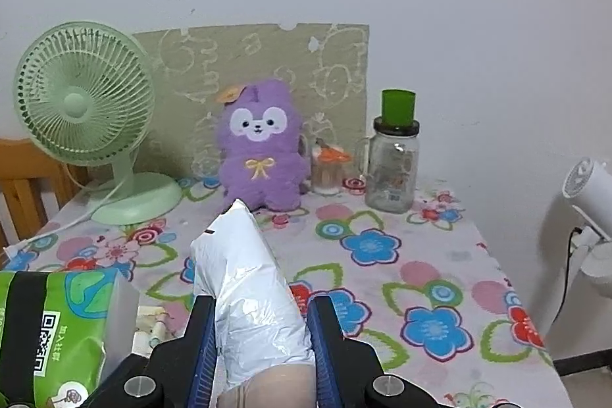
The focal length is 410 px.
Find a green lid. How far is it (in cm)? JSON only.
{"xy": [398, 101], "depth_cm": 55.5}
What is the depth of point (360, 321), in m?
0.42
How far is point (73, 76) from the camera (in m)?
0.48
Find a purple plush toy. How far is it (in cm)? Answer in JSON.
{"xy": [263, 167], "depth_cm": 62.1}
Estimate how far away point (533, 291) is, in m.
0.85
